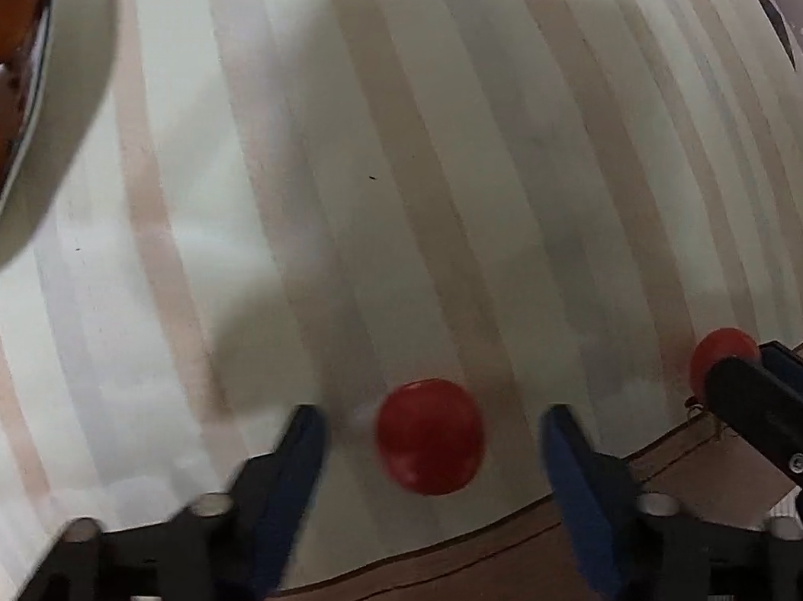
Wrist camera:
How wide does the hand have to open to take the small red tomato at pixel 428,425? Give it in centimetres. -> 2.9
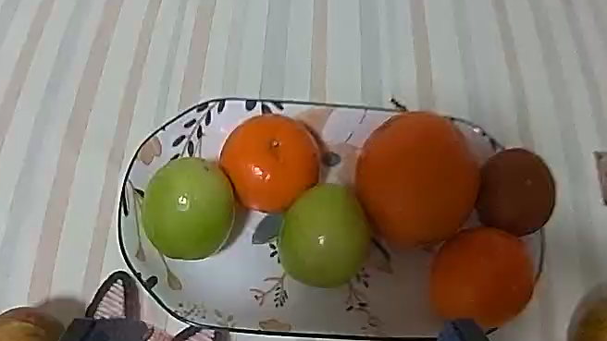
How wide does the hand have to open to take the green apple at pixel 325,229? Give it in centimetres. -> 5.2
